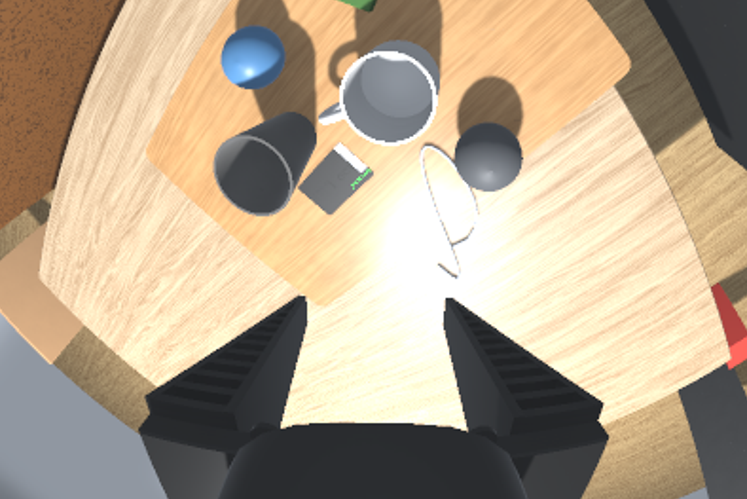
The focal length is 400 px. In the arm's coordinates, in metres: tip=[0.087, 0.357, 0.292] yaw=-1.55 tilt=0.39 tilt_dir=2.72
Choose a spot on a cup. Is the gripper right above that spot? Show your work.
Cup: at (260, 169)
Going straight down, the gripper lands at: (430, 92)
Offset right in the image ≈ -0.176 m
Offset up in the image ≈ -0.084 m
Image right, in the arm's axes = (cos(yaw), sin(yaw)) = (cos(-1.55), sin(-1.55)) = (0.021, -1.000)
Image up, in the arm's axes = (-sin(yaw), cos(yaw)) = (1.000, 0.021)
Move = offset right · image right + offset up · image up = -0.176 · (0.021, -1.000) + (-0.084) · (1.000, 0.021) = (-0.088, 0.174) m
New position = tip + move = (0.087, 0.357) + (-0.088, 0.174) = (-0.001, 0.531) m
Length of the move = √((-0.088)² + 0.174²) = 0.195 m
Lined up (within 0.02 m)? 0.195 ≥ 0.02, so no
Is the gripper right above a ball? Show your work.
Ball: at (488, 156)
Going straight down, the gripper lands at: (430, 92)
Offset right in the image ≈ 0.059 m
Offset up in the image ≈ -0.038 m
Image right, in the arm's axes = (cos(yaw), sin(yaw)) = (cos(-1.55), sin(-1.55)) = (0.021, -1.000)
Image up, in the arm's axes = (-sin(yaw), cos(yaw)) = (1.000, 0.021)
Move = offset right · image right + offset up · image up = 0.059 · (0.021, -1.000) + (-0.038) · (1.000, 0.021) = (-0.037, -0.060) m
New position = tip + move = (0.087, 0.357) + (-0.037, -0.060) = (0.050, 0.297) m
Length of the move = √((-0.037)² + (-0.060)²) = 0.070 m
Lined up (within 0.02 m)? 0.070 ≥ 0.02, so no
